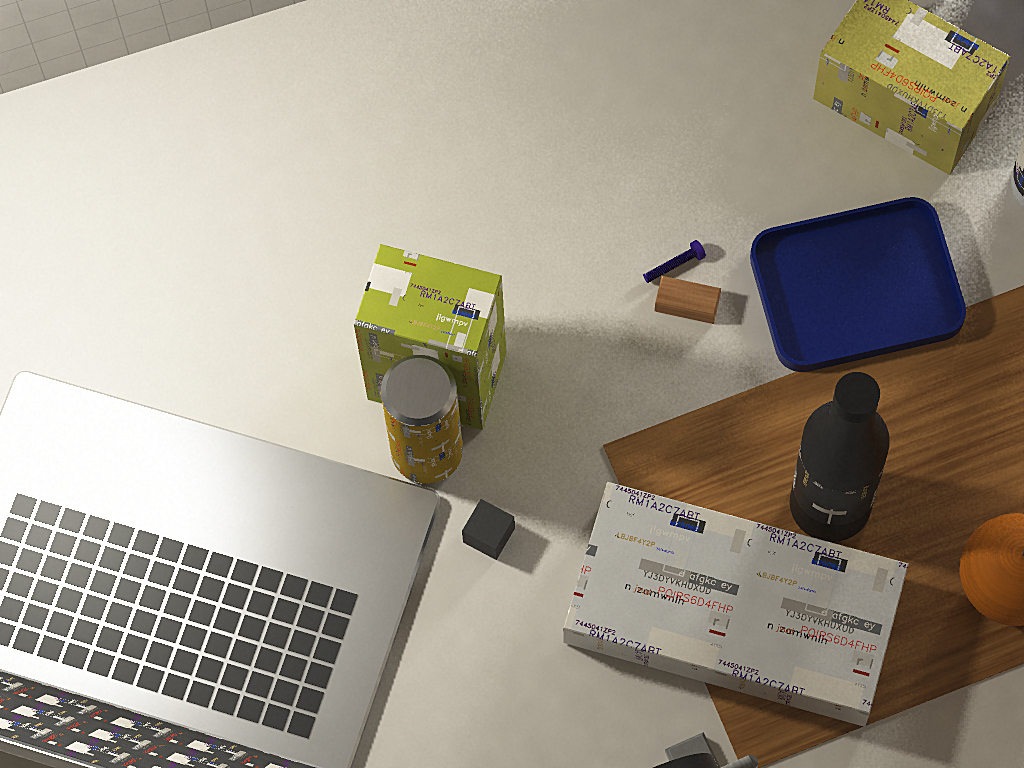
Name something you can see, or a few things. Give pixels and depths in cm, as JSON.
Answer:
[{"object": "can", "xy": [422, 418], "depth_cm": 214.3}, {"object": "block", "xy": [488, 529], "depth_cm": 222.4}]

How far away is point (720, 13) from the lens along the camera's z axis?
2397 millimetres

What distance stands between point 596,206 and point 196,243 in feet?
0.999

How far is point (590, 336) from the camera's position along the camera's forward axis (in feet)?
7.563

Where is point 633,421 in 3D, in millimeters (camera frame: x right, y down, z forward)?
(90, 28, 2281)

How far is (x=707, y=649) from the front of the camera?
2.177 meters

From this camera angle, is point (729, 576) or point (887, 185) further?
point (887, 185)

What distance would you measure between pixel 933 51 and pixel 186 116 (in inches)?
22.48

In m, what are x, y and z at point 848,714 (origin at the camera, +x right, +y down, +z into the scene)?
(0.237, 0.233, 2.177)

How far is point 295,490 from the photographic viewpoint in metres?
2.255

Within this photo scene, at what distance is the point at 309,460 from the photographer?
226.3 cm

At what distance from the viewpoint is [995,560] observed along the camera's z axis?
2.163 metres

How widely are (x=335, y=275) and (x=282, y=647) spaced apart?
295 millimetres

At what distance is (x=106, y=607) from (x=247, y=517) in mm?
121

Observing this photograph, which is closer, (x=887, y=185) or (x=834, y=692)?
(x=834, y=692)

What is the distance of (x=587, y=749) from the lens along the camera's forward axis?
2195mm

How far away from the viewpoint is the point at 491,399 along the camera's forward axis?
228.4 cm
